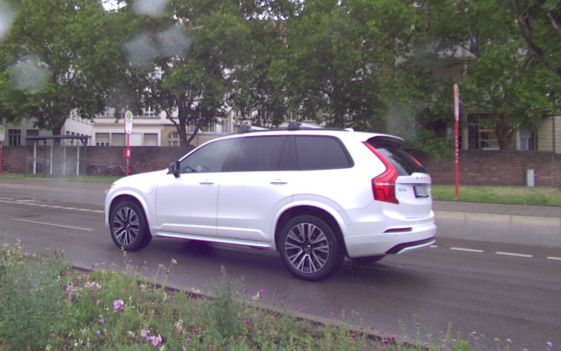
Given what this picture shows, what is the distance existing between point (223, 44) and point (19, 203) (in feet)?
52.7

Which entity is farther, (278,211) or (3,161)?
(3,161)

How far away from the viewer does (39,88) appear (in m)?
30.4

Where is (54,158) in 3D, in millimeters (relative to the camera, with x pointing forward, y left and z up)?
(37935, 17842, 1234)

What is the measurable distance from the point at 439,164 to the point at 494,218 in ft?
2.24

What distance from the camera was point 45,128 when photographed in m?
43.4

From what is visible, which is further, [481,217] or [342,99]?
[342,99]

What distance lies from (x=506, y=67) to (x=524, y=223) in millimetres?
28757

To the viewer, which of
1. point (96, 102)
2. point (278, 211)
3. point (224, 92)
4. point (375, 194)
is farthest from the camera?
point (96, 102)

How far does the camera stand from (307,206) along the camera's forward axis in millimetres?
5942

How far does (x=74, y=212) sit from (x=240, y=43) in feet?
63.0

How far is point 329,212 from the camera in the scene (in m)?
5.81

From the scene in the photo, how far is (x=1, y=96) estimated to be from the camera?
29939 mm

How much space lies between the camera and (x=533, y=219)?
498 centimetres

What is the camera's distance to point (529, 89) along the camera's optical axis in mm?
32145

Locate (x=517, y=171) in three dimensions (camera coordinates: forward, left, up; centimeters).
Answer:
(566, -235, 6)

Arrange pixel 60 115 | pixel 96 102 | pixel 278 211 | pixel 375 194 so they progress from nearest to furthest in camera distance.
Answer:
pixel 375 194, pixel 278 211, pixel 60 115, pixel 96 102

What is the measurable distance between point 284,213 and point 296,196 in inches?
10.3

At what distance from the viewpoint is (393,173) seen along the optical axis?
5.58m

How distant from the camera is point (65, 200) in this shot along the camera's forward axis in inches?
732

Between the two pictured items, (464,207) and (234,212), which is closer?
(464,207)

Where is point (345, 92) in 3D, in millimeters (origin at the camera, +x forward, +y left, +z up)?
(36353, -4385, 5605)

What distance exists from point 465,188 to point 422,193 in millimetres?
383
